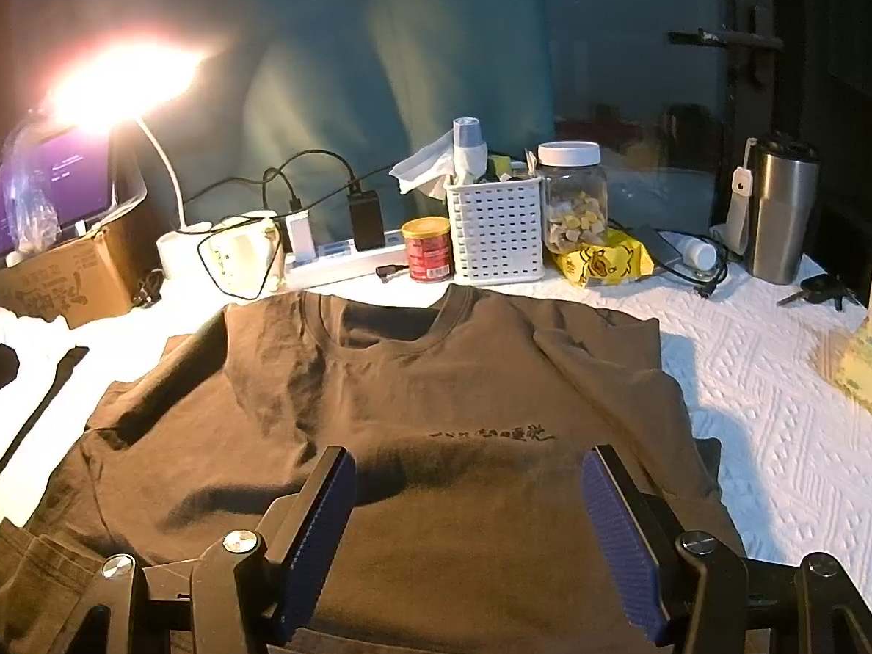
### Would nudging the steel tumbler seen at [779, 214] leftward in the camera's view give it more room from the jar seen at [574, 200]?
no

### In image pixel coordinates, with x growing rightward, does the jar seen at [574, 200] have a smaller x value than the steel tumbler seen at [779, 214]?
yes

